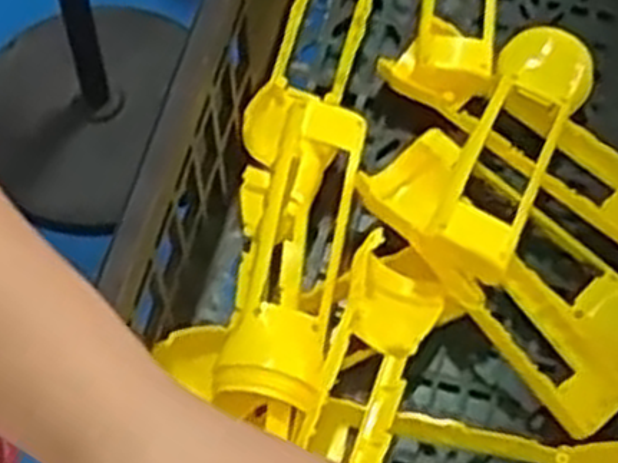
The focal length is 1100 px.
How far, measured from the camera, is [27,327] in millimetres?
303

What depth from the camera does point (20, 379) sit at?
0.300 metres

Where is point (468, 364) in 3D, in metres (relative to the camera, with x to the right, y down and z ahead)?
(0.080, 0.067, 0.555)

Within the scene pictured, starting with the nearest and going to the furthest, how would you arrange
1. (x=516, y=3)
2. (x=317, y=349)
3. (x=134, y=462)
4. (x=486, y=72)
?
(x=134, y=462)
(x=317, y=349)
(x=486, y=72)
(x=516, y=3)

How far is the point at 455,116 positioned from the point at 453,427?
0.176 m

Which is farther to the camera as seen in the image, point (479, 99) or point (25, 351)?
point (479, 99)

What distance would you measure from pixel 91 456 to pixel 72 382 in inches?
0.84

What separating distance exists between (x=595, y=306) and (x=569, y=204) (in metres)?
0.063

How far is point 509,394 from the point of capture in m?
0.550

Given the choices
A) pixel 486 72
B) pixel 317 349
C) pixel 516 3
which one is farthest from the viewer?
pixel 516 3

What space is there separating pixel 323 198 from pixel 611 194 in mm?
154

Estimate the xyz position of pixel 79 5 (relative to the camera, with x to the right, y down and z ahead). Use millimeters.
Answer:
(-285, -281, 1358)

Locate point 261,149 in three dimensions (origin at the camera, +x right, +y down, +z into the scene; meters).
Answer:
(-0.026, -0.044, 0.597)

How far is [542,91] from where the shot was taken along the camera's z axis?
592mm

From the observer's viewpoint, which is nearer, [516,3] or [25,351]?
[25,351]

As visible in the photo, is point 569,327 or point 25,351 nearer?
point 25,351

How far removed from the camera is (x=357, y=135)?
559mm

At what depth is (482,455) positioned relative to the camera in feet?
1.729

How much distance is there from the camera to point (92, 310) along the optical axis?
0.316 meters

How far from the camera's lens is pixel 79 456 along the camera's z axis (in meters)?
0.292

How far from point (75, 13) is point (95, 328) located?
116.0 centimetres

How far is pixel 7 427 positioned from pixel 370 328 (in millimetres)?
245

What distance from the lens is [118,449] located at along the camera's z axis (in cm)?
28.5
